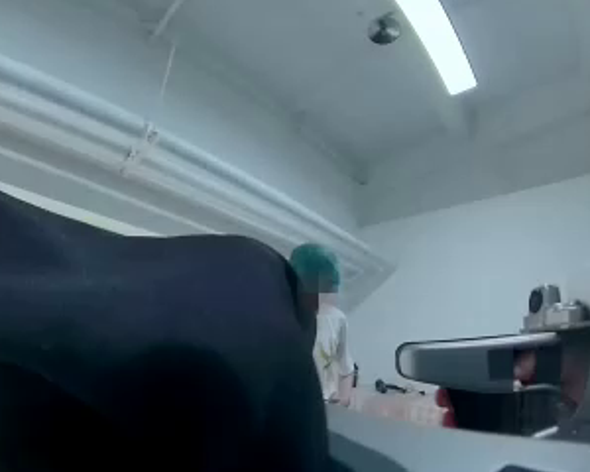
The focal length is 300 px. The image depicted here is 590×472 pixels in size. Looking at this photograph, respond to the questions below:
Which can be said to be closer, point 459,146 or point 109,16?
point 109,16

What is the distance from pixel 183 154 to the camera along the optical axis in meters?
1.255

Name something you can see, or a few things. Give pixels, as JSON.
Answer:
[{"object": "cloth", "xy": [109, 354]}]

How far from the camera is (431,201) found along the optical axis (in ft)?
9.767

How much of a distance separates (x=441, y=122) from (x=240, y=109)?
1962mm

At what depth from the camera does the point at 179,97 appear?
1799 mm

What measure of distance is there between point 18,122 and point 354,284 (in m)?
3.134

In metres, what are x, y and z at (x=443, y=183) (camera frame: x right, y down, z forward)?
(1.477, -0.508, 2.943)

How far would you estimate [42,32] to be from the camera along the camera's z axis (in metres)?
1.081

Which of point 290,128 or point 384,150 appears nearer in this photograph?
point 290,128

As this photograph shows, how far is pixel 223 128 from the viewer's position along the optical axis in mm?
2067

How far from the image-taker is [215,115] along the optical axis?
6.651 ft

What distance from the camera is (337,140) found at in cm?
317.8

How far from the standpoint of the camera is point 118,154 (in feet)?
3.937

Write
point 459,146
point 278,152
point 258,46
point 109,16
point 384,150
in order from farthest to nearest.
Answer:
point 384,150
point 459,146
point 278,152
point 258,46
point 109,16

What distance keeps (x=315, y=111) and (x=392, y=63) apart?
81.2 cm

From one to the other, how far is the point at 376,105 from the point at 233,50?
1374 mm

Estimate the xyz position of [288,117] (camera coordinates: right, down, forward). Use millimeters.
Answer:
(-32, -1118, 2737)
